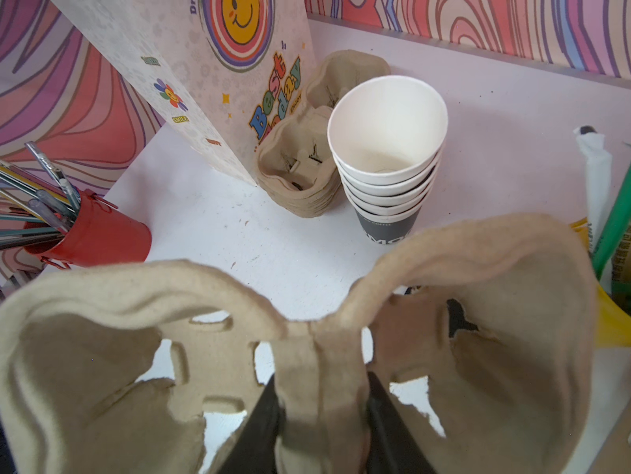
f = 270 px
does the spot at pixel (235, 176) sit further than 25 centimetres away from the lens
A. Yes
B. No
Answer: A. Yes
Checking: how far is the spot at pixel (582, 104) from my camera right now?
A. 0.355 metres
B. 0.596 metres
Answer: A. 0.355 metres
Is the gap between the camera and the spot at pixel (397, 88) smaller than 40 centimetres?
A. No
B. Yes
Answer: B. Yes
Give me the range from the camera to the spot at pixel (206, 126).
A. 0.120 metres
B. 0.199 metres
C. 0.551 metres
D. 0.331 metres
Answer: D. 0.331 metres
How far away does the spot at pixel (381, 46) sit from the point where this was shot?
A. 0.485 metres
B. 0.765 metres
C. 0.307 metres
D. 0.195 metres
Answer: A. 0.485 metres
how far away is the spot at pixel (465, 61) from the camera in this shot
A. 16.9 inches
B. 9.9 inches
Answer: A. 16.9 inches
